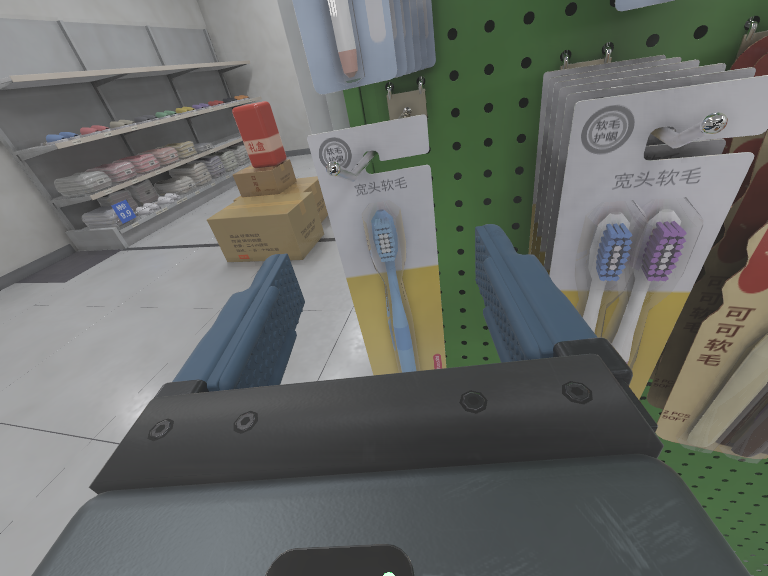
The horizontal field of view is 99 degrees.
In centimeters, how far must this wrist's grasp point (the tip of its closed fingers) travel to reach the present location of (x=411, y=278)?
6.6

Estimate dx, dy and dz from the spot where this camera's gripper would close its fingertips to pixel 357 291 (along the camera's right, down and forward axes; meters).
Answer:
(-0.018, 0.012, 0.069)

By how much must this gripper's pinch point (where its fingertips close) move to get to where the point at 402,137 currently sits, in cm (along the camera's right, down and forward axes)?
(0.9, -6.5, 1.2)

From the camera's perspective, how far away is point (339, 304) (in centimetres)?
174.0

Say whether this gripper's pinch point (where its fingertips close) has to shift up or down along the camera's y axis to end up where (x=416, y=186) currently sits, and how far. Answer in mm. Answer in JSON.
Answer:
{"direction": "up", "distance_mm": 45}

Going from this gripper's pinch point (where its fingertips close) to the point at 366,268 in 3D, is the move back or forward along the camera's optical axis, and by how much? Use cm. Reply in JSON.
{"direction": "forward", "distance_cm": 5.8}

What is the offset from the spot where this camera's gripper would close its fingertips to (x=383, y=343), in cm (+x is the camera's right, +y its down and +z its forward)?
(0.0, 5.2, 9.8)

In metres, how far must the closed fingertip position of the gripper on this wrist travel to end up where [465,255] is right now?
0.197

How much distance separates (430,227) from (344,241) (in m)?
0.052

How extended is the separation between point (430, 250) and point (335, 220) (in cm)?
6.0

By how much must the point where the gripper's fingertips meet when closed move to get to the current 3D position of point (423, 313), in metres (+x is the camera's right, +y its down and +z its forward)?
(0.028, 0.028, 0.081)

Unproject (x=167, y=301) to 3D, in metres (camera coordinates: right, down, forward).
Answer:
(-1.355, 0.084, 2.071)

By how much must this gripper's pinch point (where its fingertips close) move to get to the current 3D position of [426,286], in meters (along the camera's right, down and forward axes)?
(0.028, 0.009, 0.067)

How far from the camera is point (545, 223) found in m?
0.189

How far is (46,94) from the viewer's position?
115.94 inches

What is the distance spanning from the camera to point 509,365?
0.212 ft

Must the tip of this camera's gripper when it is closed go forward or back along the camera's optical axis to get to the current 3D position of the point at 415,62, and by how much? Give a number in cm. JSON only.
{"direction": "forward", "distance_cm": 6.0}

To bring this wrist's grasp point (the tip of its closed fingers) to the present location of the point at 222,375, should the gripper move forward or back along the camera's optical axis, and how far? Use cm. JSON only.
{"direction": "back", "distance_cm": 6.3}

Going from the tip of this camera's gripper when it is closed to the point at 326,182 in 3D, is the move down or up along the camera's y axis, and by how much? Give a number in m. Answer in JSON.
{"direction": "up", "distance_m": 0.047}

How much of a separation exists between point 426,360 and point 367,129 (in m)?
0.174
